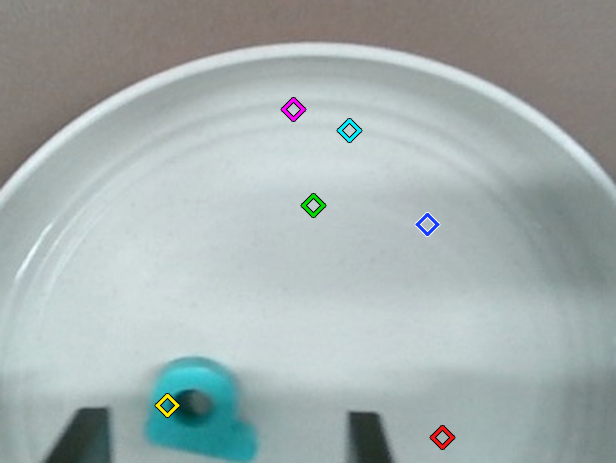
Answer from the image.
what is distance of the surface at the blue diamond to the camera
198 mm

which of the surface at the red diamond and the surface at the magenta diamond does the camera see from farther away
the surface at the red diamond

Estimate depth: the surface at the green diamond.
195 mm

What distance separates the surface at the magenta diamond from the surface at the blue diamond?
49 mm

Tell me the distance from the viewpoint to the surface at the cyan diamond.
187 mm

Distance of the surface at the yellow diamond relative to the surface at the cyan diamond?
88 mm

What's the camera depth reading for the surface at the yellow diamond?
196 mm

